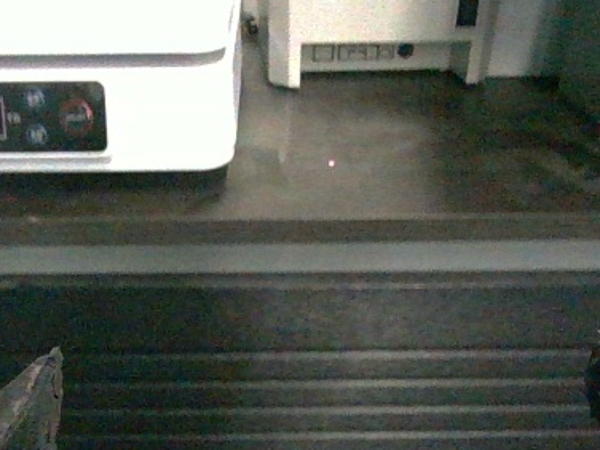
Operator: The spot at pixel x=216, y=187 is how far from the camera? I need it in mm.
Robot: 357 mm.
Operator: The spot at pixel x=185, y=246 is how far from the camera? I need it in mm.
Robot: 334 mm.
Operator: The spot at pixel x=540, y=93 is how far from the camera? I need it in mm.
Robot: 511 mm.
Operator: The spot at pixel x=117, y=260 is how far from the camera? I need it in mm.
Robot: 335 mm.
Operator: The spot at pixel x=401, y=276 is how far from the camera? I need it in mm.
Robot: 356 mm.
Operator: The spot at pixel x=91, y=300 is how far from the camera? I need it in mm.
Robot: 339 mm.
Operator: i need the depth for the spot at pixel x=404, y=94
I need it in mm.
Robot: 505 mm.
